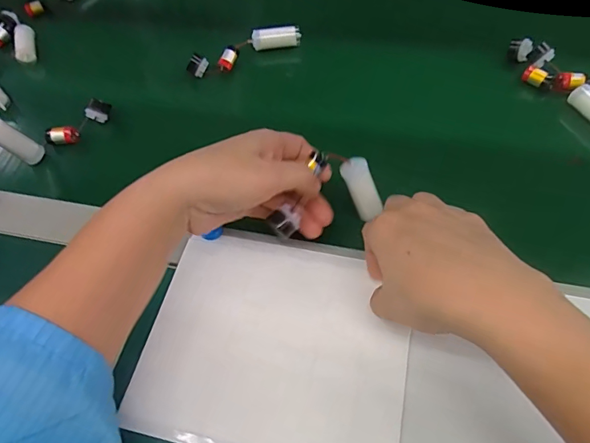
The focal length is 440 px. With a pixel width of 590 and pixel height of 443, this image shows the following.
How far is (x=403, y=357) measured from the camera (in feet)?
0.97

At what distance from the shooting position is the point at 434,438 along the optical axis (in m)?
0.27

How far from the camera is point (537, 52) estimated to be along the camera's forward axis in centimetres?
42.4

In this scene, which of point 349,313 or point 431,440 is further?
point 349,313

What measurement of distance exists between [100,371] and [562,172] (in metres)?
0.48

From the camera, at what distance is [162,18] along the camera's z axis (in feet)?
2.62

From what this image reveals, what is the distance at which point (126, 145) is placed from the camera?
463 mm

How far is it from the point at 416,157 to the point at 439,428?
0.36 m

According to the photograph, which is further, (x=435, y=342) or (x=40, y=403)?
(x=435, y=342)

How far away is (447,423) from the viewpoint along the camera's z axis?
0.897 ft

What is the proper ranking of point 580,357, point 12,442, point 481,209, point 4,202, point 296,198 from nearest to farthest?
point 580,357, point 12,442, point 296,198, point 4,202, point 481,209

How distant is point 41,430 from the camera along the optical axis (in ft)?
0.72

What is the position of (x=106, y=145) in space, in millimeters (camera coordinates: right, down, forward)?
(-194, -78, 452)

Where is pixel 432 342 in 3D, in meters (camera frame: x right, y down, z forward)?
(0.094, 0.083, 0.301)

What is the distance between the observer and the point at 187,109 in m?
0.48

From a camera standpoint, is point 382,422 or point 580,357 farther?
point 382,422

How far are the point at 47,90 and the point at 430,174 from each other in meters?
0.49

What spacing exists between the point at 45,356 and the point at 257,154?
16.6cm

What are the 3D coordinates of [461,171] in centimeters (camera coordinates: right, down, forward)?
(20.6, -6.2, 54.4)

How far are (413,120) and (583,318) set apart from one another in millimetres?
402

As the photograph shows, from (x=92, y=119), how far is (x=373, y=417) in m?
0.37

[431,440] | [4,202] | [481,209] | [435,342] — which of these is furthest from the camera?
[481,209]

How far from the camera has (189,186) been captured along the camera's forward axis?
26.4 cm
